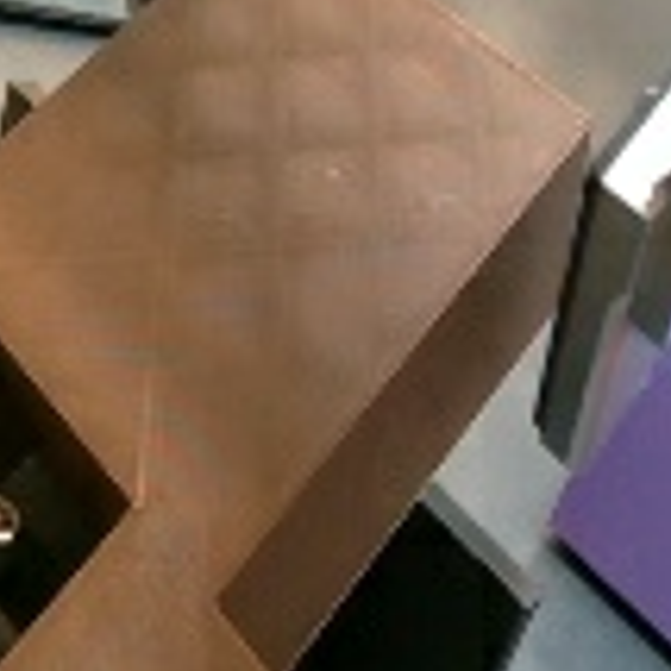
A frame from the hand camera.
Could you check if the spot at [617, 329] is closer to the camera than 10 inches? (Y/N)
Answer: Y.
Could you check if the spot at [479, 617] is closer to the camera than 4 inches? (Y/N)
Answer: N.
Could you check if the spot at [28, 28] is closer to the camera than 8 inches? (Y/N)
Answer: N.
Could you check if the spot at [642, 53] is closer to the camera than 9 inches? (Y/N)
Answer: N.
